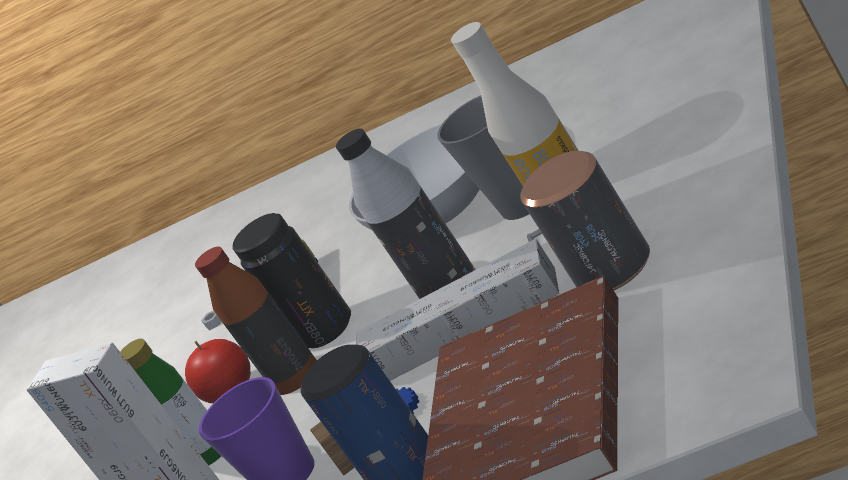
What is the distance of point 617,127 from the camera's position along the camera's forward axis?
82.11 inches

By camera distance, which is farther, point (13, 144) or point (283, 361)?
point (13, 144)

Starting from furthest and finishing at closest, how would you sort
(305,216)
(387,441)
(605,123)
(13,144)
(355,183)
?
(13,144) → (305,216) → (605,123) → (355,183) → (387,441)

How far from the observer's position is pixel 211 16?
7.820 feet

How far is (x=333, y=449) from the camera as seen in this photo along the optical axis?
1.824 m

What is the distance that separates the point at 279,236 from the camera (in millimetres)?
1998

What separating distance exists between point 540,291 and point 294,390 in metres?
0.277

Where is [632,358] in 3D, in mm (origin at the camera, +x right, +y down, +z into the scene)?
(172, 98, 1739)

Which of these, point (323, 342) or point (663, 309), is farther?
point (323, 342)

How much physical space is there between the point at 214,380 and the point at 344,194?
1.164 feet

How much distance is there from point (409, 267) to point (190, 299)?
431 mm

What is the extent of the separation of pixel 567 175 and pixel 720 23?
0.417 metres

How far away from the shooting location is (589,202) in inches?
70.82

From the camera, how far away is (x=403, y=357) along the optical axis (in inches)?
75.31

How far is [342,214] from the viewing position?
7.444 ft

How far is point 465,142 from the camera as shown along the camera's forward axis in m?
1.989

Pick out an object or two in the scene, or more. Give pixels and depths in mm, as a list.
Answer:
- bottle [255, 321]: 1971 mm
- book [531, 394]: 1726 mm

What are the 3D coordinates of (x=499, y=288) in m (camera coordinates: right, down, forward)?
(0.067, 0.043, 1.881)
